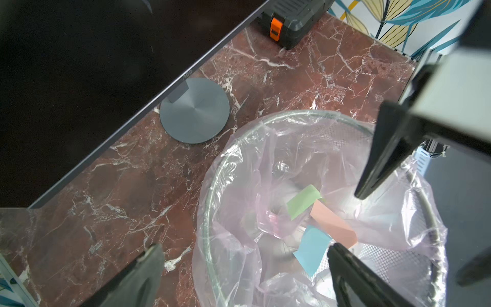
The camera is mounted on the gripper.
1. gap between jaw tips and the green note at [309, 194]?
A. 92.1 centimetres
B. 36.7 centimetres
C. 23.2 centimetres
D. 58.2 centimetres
C. 23.2 centimetres
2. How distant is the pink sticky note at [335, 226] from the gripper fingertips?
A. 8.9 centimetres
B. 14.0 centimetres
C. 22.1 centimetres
C. 22.1 centimetres
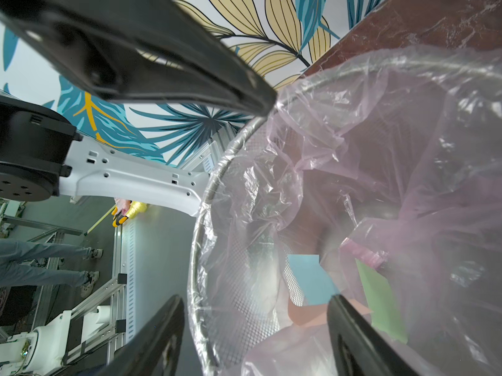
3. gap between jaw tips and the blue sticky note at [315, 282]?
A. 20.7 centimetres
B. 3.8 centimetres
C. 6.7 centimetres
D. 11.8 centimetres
A. 20.7 centimetres
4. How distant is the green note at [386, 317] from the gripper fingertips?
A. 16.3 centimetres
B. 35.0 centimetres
A. 16.3 centimetres
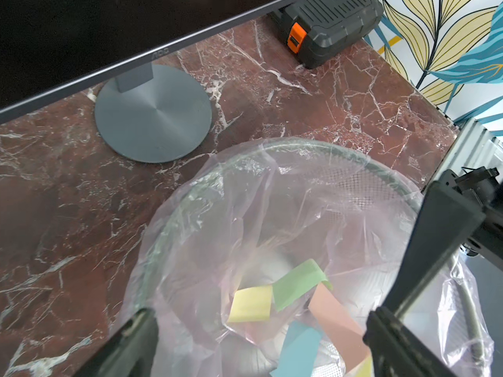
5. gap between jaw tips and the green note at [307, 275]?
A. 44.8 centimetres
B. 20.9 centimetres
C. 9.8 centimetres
B. 20.9 centimetres
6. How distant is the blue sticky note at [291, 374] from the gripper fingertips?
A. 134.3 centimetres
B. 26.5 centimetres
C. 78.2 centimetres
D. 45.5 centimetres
B. 26.5 centimetres
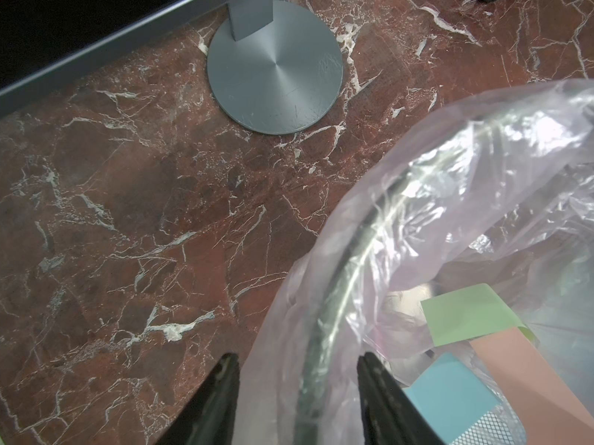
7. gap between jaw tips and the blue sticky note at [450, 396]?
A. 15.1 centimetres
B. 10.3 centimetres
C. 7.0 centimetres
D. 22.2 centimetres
D. 22.2 centimetres
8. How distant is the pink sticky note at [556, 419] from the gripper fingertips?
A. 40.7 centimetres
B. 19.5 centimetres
B. 19.5 centimetres
